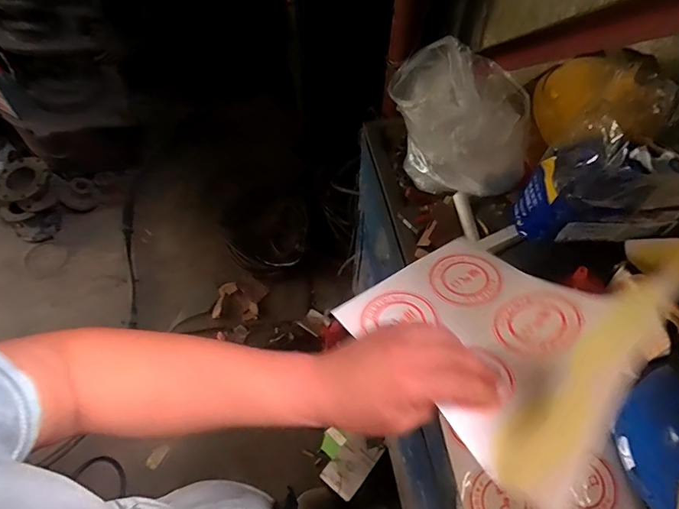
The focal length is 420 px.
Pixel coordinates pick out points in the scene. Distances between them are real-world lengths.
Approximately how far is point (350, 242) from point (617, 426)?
4.123ft

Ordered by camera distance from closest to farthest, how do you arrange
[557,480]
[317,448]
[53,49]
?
[557,480], [317,448], [53,49]

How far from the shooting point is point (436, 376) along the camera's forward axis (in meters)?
0.34

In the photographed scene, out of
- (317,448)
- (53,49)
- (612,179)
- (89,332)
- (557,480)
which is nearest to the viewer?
(89,332)

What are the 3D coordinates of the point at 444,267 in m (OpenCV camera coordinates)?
(0.134, 0.016, 0.528)

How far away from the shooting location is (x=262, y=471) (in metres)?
1.46

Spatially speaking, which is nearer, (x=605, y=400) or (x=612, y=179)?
(x=612, y=179)

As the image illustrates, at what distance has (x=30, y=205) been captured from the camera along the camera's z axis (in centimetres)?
183.7

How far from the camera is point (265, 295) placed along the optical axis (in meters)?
1.75

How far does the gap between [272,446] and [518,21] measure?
1.54 m

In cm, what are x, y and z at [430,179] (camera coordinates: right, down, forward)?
(17.6, -14.3, 79.6)

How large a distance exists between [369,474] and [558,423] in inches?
47.26

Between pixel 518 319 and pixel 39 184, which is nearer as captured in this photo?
pixel 518 319

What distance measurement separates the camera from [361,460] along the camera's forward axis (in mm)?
1411

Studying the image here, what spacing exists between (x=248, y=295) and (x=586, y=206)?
1.42m

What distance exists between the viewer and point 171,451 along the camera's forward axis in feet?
4.88

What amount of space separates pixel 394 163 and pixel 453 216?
209 mm

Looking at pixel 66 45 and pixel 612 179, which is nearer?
pixel 612 179

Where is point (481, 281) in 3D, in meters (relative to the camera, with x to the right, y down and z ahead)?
(0.174, 0.033, 0.506)

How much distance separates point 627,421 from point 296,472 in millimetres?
1141

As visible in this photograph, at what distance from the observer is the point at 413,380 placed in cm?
34.3

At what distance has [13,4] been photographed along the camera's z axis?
165.6 centimetres

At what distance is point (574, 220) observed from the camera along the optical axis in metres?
0.59
